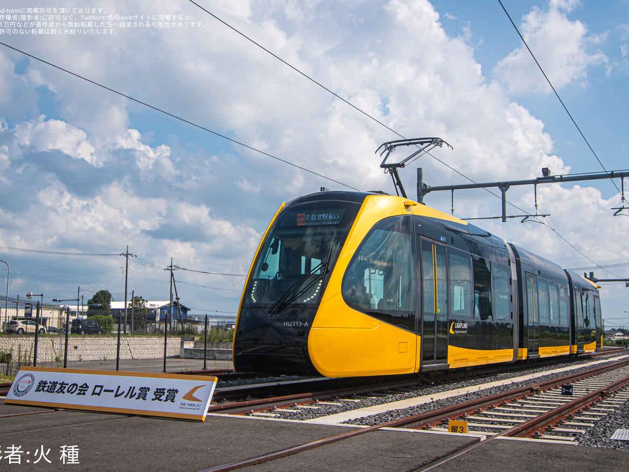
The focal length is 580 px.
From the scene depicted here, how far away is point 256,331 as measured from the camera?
407 inches

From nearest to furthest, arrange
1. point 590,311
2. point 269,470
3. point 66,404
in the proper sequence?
point 269,470
point 66,404
point 590,311

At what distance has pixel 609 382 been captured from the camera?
15.1 meters

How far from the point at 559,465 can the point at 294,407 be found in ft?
14.7

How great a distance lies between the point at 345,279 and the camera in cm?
1029

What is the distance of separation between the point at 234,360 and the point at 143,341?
24.9 m

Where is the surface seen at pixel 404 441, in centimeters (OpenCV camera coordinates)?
(99, 227, 642)

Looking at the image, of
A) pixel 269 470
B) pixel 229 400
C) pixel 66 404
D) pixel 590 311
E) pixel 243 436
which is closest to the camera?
pixel 269 470

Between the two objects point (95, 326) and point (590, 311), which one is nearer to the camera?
point (590, 311)

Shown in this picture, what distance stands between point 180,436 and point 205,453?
36.7 inches

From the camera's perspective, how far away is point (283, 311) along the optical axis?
1015 cm

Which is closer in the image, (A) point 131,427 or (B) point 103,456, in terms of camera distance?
(B) point 103,456

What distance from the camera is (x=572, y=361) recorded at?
25359 millimetres

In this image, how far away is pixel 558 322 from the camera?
21.4m

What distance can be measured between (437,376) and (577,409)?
5556 mm

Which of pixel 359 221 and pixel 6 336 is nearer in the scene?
pixel 359 221

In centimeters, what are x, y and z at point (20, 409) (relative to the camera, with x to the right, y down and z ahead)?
(-431, 254, 844)

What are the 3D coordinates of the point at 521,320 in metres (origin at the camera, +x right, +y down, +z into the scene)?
(6.20, 2.53, 17.45)

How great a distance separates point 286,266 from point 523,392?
202 inches

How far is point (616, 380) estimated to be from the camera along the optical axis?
51.2ft

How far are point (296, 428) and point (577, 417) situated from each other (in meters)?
4.30

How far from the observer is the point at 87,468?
514 centimetres

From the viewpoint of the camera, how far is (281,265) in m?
10.9
